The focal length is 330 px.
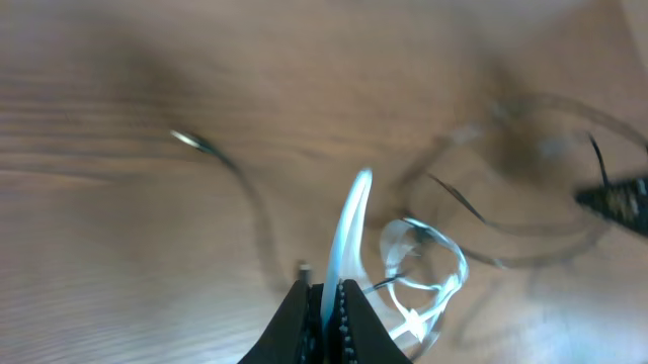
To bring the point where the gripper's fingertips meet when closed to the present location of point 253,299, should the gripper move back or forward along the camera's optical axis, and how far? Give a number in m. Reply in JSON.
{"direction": "forward", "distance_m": 0.191}

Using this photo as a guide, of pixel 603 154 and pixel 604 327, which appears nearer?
pixel 604 327

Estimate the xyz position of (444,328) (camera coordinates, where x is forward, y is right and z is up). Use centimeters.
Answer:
(36.3, 13.1, -16.1)

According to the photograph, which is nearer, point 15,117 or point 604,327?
point 15,117

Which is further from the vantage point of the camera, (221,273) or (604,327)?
(604,327)

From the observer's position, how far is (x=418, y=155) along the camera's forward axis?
1.312ft

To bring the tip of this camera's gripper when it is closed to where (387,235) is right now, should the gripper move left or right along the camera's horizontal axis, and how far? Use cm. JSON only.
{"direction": "right", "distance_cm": 6.7}

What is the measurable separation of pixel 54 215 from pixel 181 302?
114mm

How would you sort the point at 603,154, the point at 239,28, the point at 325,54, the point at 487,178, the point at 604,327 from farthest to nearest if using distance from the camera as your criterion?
the point at 603,154, the point at 604,327, the point at 487,178, the point at 325,54, the point at 239,28

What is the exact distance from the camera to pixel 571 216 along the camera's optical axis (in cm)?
50.0

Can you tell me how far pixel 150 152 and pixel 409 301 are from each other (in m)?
0.29

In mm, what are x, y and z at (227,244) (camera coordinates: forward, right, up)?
(287, -87, -54)

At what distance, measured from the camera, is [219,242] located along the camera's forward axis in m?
0.28

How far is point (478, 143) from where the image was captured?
17.64 inches

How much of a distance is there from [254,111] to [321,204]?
0.373 ft

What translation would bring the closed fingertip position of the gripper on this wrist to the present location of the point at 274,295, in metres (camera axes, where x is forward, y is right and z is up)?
(0.199, -0.046, -0.068)

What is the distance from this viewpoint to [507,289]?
414 millimetres

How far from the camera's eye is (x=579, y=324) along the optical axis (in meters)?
0.46

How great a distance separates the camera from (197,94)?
305 millimetres

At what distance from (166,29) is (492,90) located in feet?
1.43

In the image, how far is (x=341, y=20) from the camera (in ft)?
1.29

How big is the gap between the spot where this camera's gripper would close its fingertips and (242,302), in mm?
212

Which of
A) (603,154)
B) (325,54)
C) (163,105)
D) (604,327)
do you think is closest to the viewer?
(163,105)

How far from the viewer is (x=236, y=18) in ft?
1.11

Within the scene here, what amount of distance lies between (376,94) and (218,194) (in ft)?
0.72

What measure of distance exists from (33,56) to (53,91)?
3.2cm

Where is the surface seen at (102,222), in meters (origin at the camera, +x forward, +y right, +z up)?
(0.253, -0.174, -0.031)
